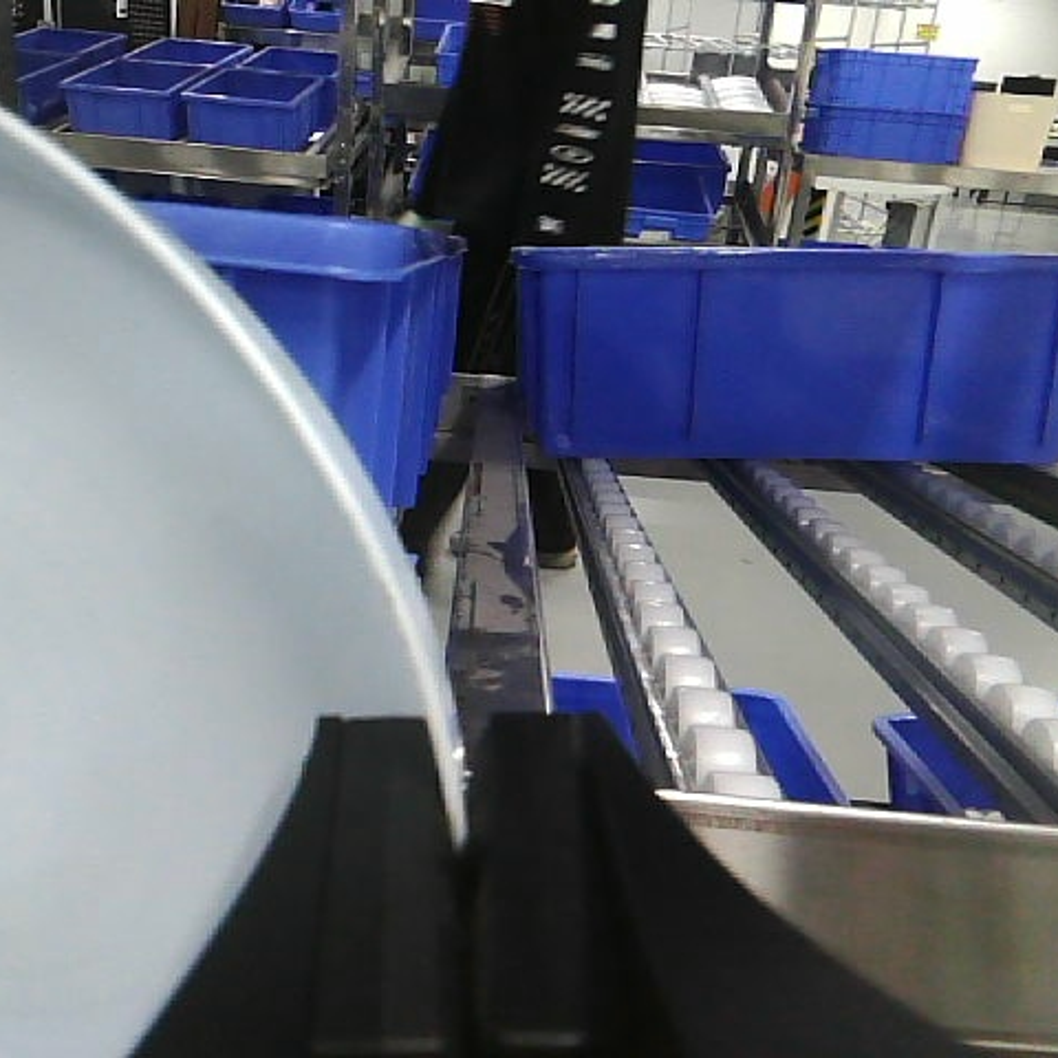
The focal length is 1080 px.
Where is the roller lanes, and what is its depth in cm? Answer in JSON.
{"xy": [695, 706], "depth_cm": 43.4}
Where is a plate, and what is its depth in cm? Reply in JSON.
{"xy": [36, 618], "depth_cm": 16.1}
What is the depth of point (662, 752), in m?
0.420
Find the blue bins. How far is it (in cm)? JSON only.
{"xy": [805, 344], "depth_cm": 90.4}
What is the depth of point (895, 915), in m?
0.315
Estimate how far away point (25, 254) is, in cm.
14.1
